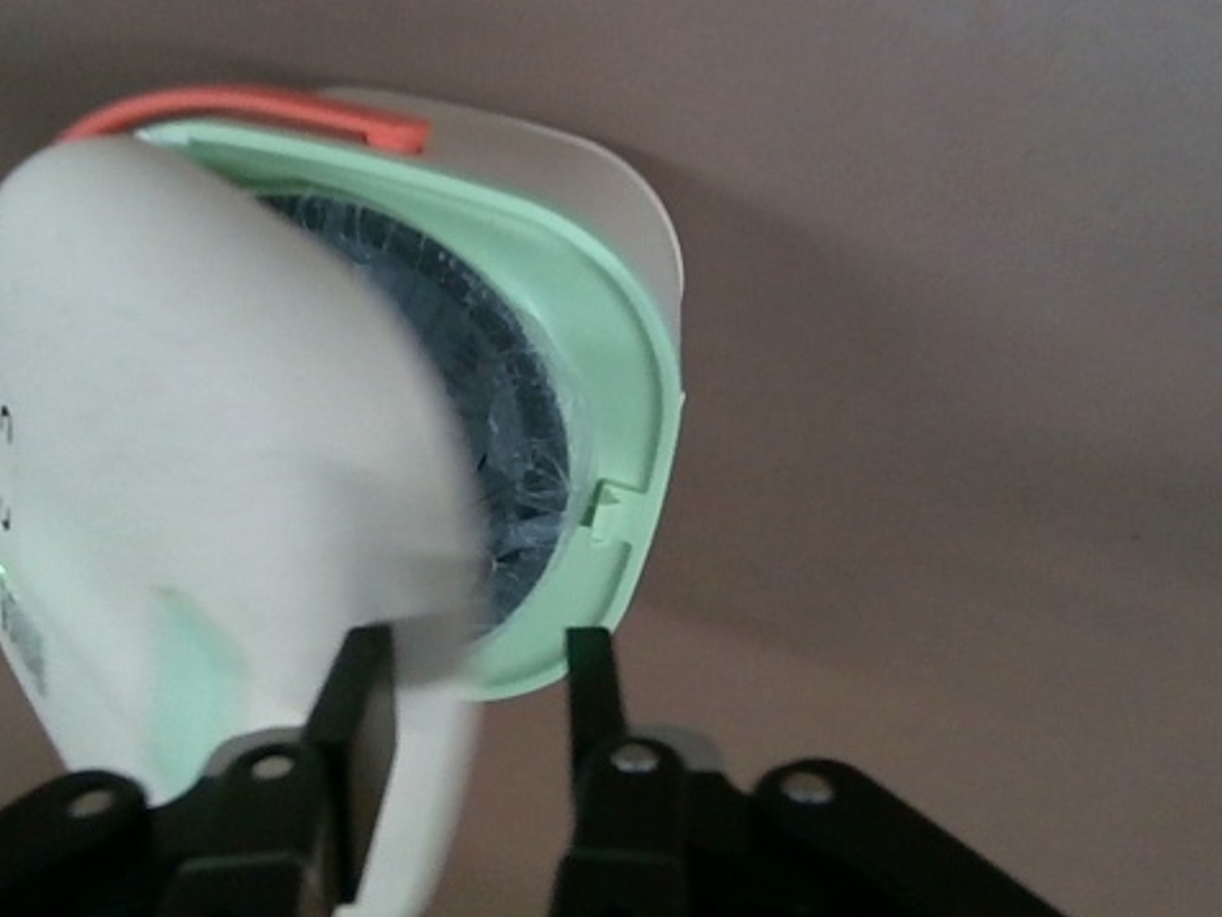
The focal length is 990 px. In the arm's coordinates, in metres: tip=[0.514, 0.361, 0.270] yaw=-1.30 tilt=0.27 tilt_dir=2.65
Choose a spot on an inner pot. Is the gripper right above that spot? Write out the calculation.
Inner pot: pixel (489, 376)
Spot straight below the gripper: (579, 413)
Error right in the picture ≈ -0.022 m
Error up in the picture ≈ 0.009 m
Picture right, in the arm's axes = (cos(yaw), sin(yaw)) = (cos(-1.30), sin(-1.30)) = (0.267, -0.964)
Picture up, in the arm's axes = (-sin(yaw), cos(yaw)) = (0.964, 0.267)
Move = error right · picture right + error up · picture up = -0.022 · (0.267, -0.964) + 0.009 · (0.964, 0.267) = (0.003, 0.024) m
Goal = tip + move = (0.514, 0.361) + (0.003, 0.024) = (0.517, 0.385) m
Length of the move = √(0.003² + 0.024²) = 0.024 m
Lined up (within 0.02 m)? 0.024 ≥ 0.02, so no
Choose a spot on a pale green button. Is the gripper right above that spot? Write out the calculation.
Pale green button: pixel (191, 656)
Spot straight below the gripper: (579, 413)
Error right in the picture ≈ -0.059 m
Error up in the picture ≈ -0.016 m
Picture right, in the arm's axes = (cos(yaw), sin(yaw)) = (cos(-1.30), sin(-1.30)) = (0.267, -0.964)
Picture up, in the arm's axes = (-sin(yaw), cos(yaw)) = (0.964, 0.267)
Move = error right · picture right + error up · picture up = -0.059 · (0.267, -0.964) + (-0.016) · (0.964, 0.267) = (-0.031, 0.053) m
Goal = tip + move = (0.514, 0.361) + (-0.031, 0.053) = (0.483, 0.414) m
Length of the move = √((-0.031)² + 0.053²) = 0.061 m
Lined up (within 0.02 m)? 0.061 ≥ 0.02, so no
